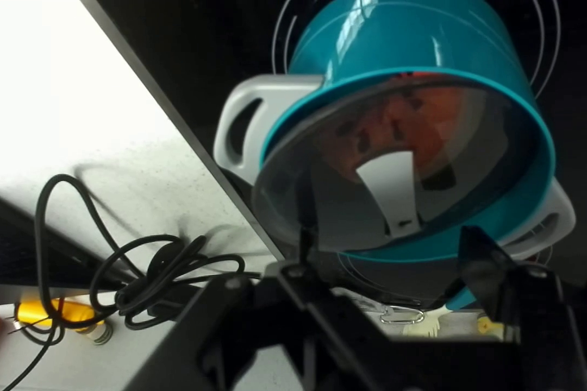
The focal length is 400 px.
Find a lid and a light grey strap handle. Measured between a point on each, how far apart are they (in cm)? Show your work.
Lid: at (399, 161), depth ≈ 14.0 cm
Light grey strap handle: at (279, 90), depth ≈ 12.6 cm
Difference in the image plane ≈ 4.6 cm
Depth difference = 14.0 - 12.6 = 1.4 cm
Distance = √(difference in the image plane² + depth difference²) = √(4.6² + 1.4²) = 4.8 cm
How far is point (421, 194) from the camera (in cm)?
16.0
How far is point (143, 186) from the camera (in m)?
0.327
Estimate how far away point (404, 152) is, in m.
0.138
